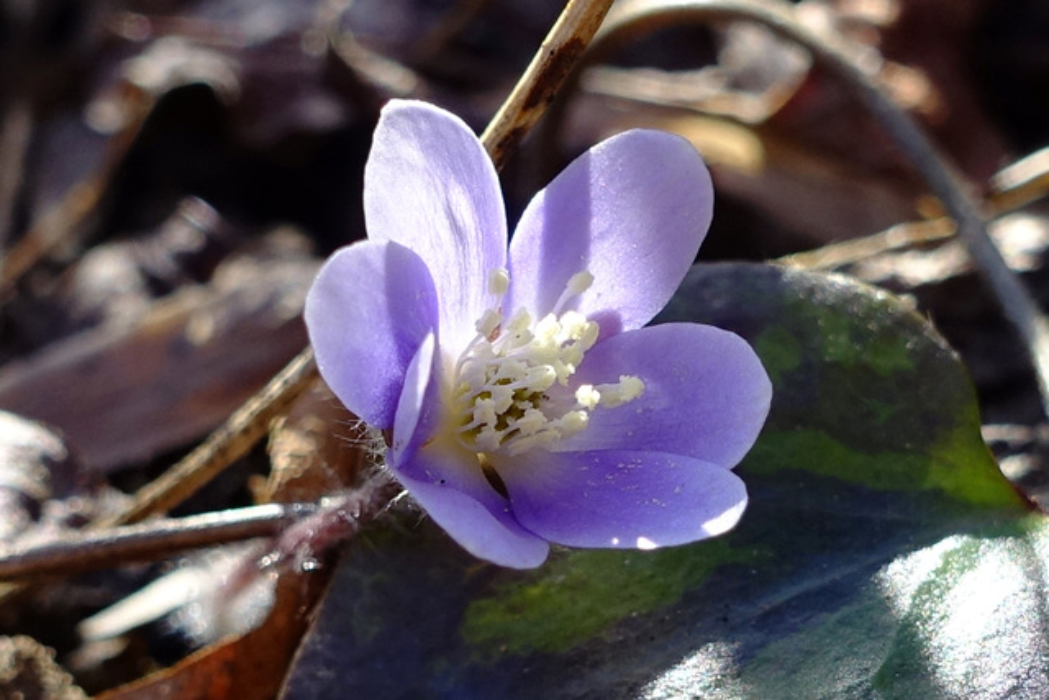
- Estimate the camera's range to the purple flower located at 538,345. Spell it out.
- three inches
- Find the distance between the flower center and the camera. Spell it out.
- three inches
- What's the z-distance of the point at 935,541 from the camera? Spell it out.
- three inches
